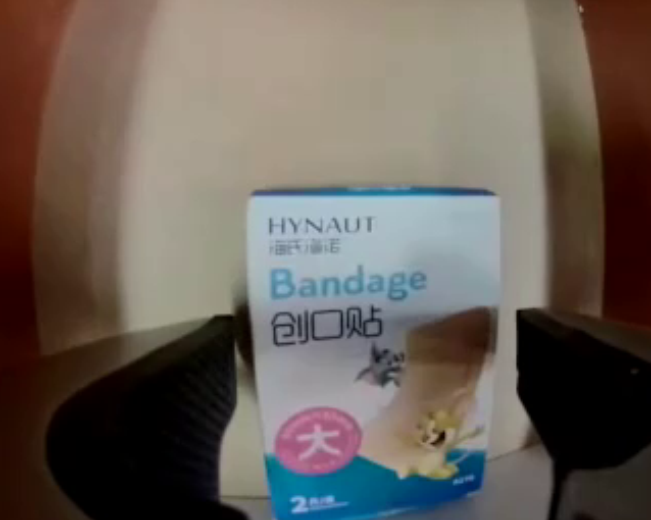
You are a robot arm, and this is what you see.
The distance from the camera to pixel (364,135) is 11.3 centimetres.
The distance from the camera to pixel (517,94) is 11.4 centimetres.
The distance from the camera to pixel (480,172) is 11.8 centimetres.
